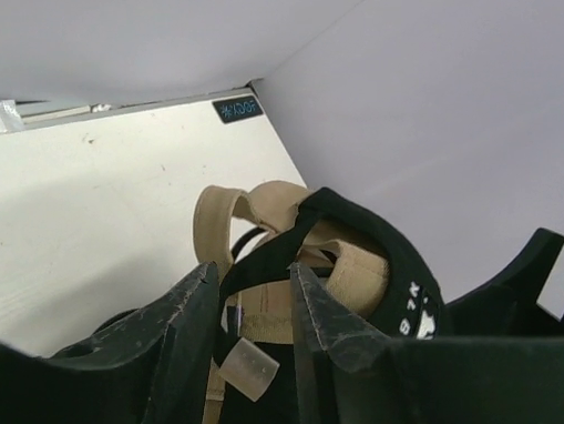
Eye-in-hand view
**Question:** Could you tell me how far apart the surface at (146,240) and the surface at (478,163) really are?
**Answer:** 45.5cm.

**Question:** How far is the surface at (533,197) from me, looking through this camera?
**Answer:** 58.9cm.

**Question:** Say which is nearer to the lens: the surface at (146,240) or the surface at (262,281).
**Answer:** The surface at (262,281).

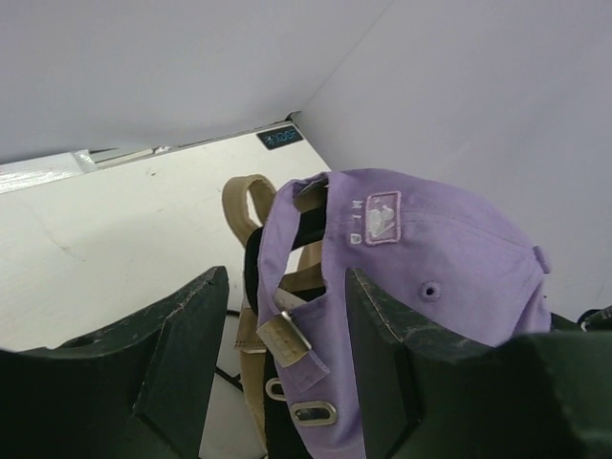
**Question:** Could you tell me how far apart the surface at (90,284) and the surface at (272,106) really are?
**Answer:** 41.2cm.

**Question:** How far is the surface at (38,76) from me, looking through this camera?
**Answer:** 28.8cm.

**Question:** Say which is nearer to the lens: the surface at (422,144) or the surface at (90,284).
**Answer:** The surface at (90,284).

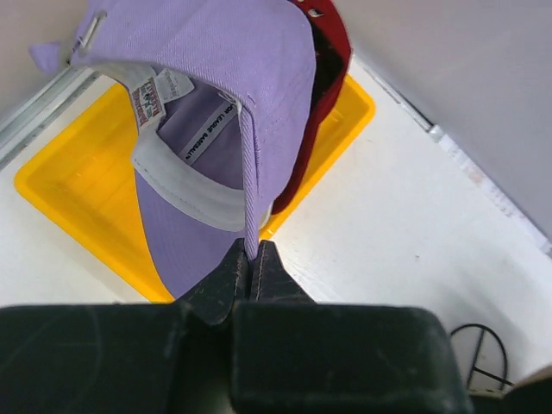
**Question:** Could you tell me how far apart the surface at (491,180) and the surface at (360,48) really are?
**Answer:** 32.1cm.

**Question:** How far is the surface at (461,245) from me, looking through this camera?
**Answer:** 55.3cm.

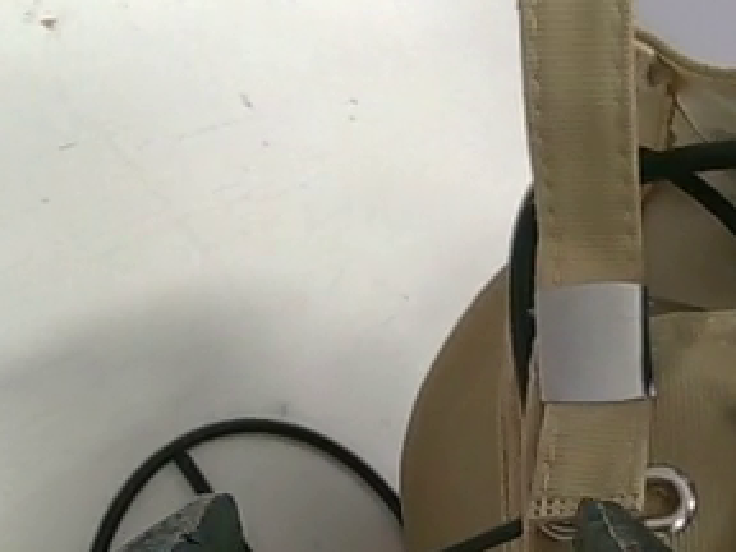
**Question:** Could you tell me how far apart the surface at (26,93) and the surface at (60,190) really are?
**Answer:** 3.6cm.

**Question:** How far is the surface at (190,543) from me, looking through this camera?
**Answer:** 12.2cm.

